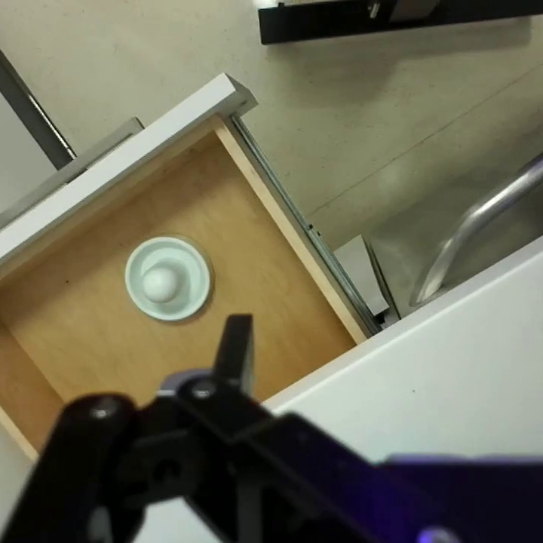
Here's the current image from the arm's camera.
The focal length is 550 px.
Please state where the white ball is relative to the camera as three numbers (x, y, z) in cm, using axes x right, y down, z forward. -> (-15.7, 0.7, 63.8)
